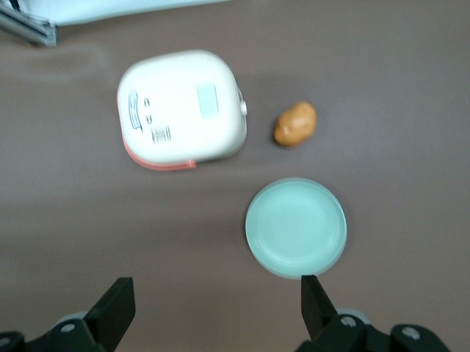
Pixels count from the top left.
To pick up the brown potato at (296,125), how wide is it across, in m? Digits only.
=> 0.090
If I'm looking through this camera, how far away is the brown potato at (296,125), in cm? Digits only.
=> 51.8
